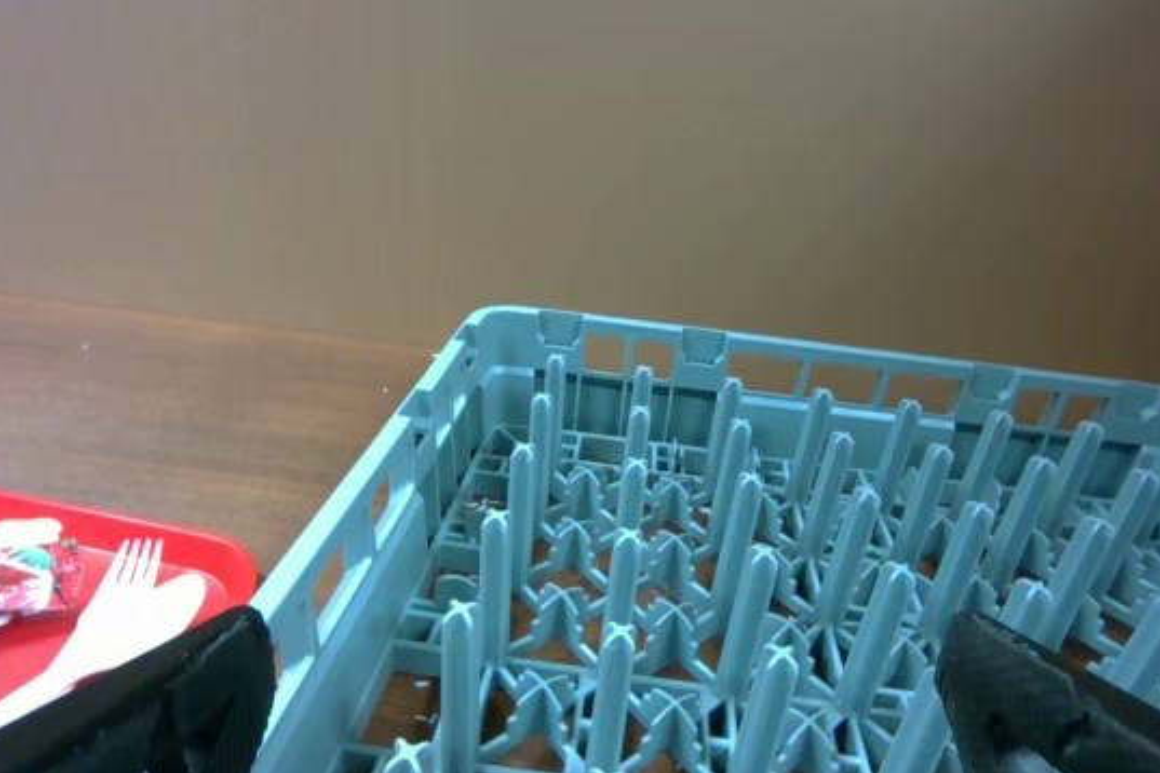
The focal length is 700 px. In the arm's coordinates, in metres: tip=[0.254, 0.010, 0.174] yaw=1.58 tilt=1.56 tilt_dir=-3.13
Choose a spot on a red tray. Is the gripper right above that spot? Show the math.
Red tray: pixel (11, 651)
Spot straight below the gripper: below the image
Offset right in the image ≈ -0.242 m
Offset up in the image ≈ 0.149 m
Image right, in the arm's axes = (cos(yaw), sin(yaw)) = (cos(1.58), sin(1.58)) = (-0.009, 1.000)
Image up, in the arm's axes = (-sin(yaw), cos(yaw)) = (-1.000, -0.009)
Move = offset right × image right + offset up × image up = -0.242 × (-0.009, 1.000) + 0.149 × (-1.000, -0.009) = (-0.147, -0.243) m
Target = tip + move = (0.254, 0.010) + (-0.147, -0.243) = (0.107, -0.233) m
Length of the move = √((-0.147)² + (-0.243)²) = 0.284 m
Lined up (within 0.02 m)? 0.284 ≥ 0.02, so no
